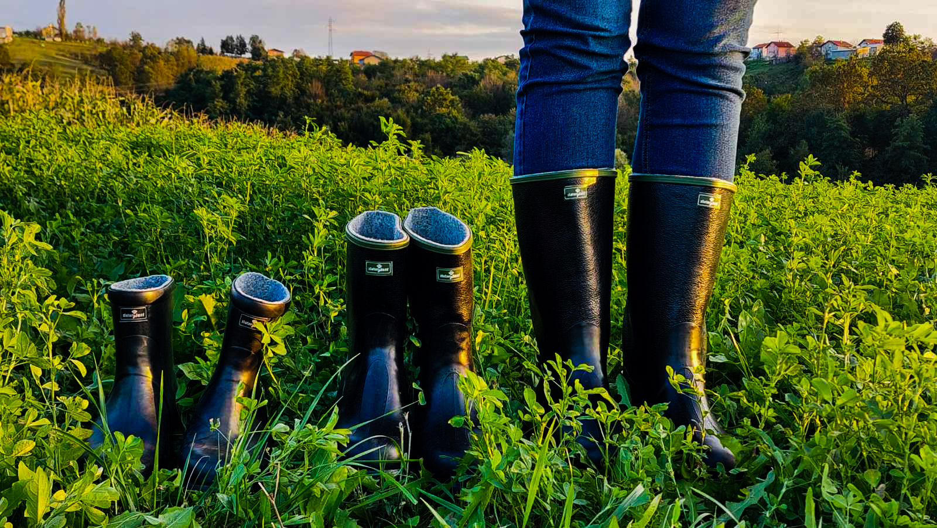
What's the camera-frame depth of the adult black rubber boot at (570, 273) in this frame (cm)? 110.4
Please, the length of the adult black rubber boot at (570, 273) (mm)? 375
